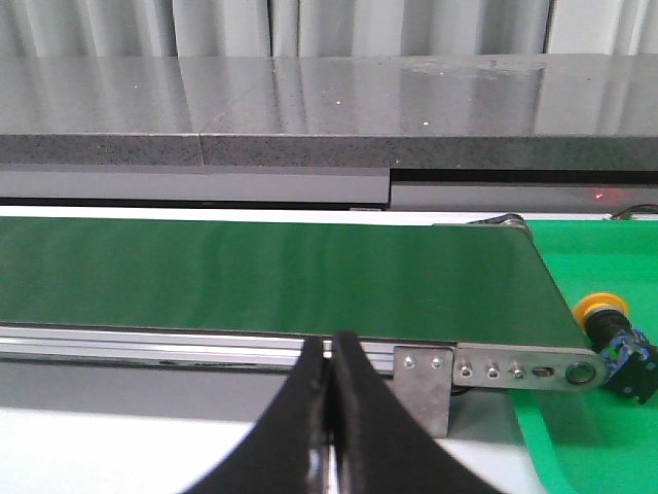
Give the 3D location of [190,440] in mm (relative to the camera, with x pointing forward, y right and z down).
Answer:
(319, -84, 128)

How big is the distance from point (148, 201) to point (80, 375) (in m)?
0.31

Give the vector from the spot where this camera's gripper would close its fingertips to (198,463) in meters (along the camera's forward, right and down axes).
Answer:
(0.187, -0.078, 0.104)

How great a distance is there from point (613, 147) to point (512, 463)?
1.268 ft

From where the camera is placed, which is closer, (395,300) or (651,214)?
(395,300)

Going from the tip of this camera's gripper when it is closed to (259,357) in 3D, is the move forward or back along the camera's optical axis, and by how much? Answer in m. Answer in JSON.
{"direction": "forward", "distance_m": 0.189}

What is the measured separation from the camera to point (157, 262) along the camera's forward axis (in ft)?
1.24

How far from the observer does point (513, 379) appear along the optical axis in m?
0.29

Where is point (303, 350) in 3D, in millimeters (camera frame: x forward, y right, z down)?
(105, -5, 24)

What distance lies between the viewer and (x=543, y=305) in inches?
12.58

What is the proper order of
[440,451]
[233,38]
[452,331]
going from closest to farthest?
1. [440,451]
2. [452,331]
3. [233,38]

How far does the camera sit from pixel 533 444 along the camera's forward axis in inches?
11.02

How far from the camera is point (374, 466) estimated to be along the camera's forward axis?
66 mm

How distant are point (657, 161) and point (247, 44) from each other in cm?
82.2

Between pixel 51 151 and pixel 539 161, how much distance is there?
0.56m

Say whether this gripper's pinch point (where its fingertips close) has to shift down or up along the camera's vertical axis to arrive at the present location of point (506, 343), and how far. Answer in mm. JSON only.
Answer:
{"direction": "down", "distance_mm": 29}

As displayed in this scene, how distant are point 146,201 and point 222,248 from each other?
11.56 inches

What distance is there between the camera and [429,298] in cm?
32.8

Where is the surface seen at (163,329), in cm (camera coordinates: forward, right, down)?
(30.8, -9.8, 5.7)

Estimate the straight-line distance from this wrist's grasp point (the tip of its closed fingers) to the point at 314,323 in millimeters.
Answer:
193

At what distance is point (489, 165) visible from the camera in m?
0.56

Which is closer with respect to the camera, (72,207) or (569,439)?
(569,439)

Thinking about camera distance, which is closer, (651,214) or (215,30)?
(651,214)

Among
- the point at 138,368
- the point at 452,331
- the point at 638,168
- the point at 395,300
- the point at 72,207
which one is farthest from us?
the point at 72,207

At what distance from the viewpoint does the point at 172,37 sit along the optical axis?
1133mm

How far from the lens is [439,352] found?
0.29m

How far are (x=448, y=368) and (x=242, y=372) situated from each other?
15.6 cm
